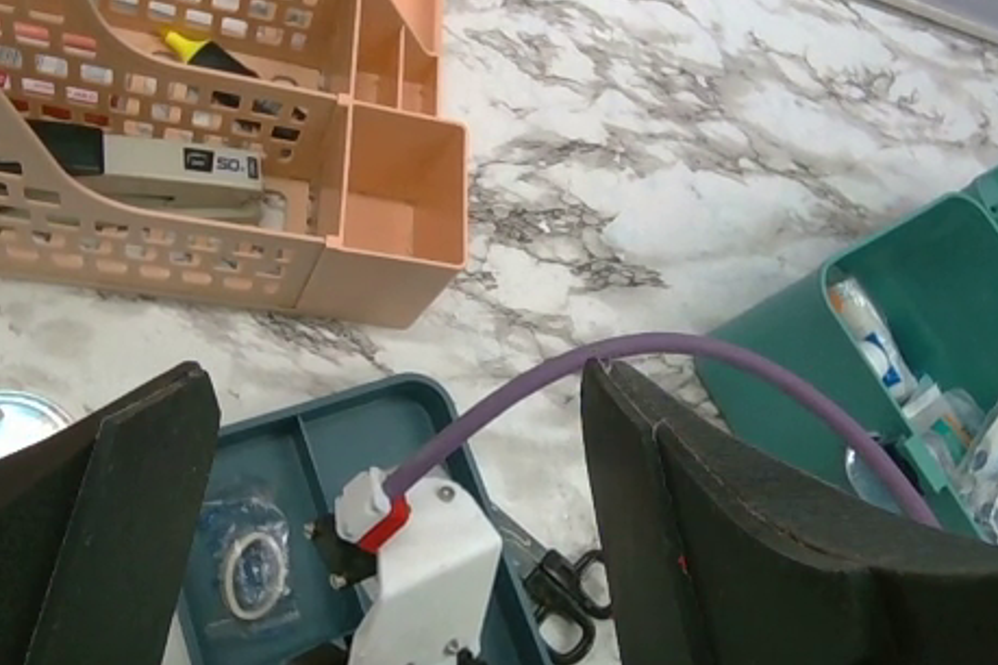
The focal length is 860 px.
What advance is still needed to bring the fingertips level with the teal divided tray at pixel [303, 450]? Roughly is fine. 0.12 metres.
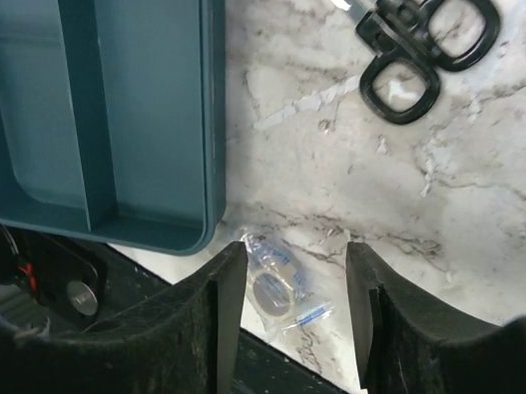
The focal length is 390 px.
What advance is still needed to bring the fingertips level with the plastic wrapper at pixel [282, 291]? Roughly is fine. 0.03 metres.
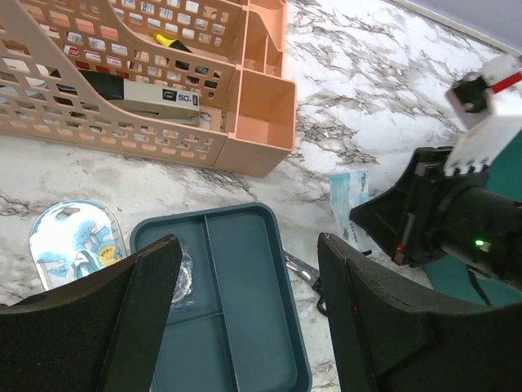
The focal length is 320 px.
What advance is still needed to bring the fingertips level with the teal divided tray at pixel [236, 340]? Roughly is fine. 0.02 metres.
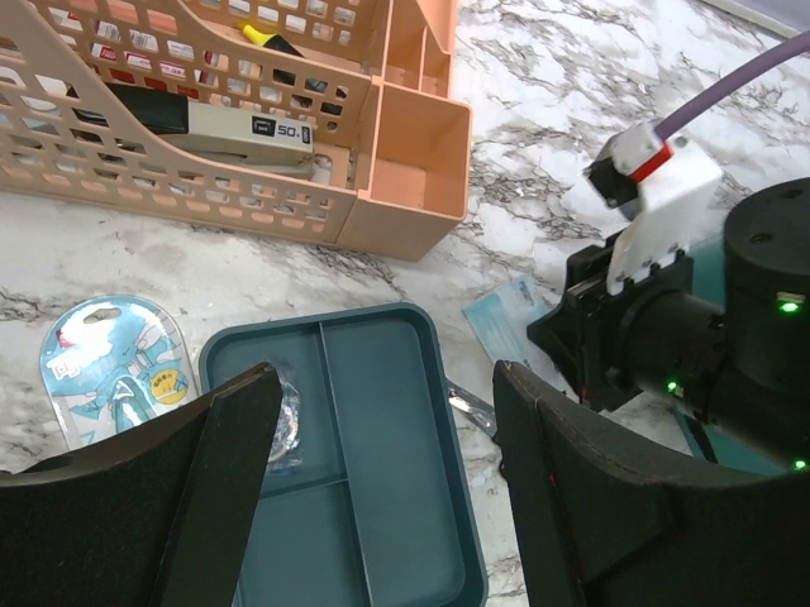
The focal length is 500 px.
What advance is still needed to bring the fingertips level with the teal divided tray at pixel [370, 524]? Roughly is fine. 0.02 metres.
